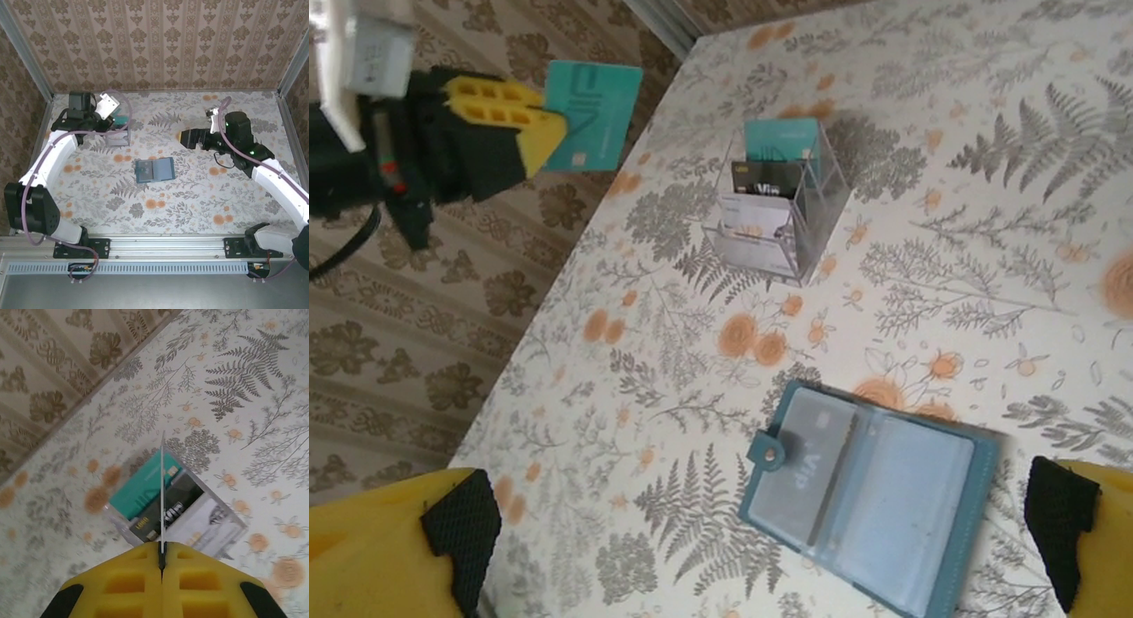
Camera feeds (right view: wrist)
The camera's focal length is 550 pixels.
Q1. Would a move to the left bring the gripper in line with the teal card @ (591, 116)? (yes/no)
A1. yes

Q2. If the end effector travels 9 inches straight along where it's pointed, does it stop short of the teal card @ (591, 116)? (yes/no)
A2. yes

